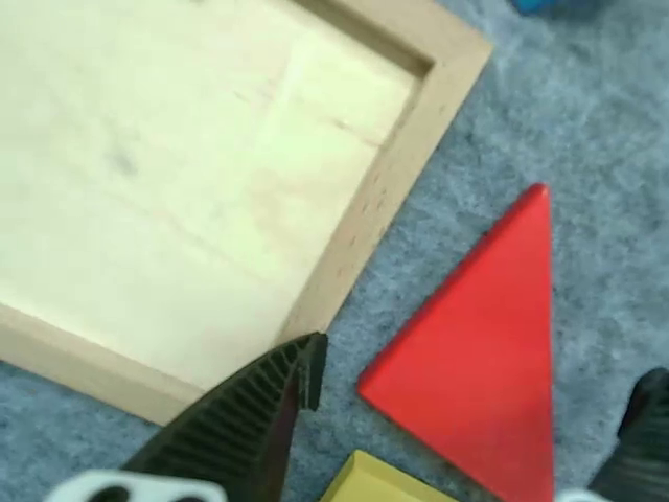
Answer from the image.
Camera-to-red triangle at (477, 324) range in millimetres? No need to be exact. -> 111 millimeters
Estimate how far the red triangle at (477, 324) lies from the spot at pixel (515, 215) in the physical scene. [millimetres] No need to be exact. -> 27 millimeters
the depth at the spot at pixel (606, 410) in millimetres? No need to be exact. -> 120 millimeters
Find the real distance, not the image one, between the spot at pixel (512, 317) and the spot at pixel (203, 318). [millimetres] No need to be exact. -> 74 millimeters
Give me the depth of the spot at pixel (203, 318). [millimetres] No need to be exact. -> 115 millimeters
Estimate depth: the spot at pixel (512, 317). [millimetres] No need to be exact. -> 110 millimeters
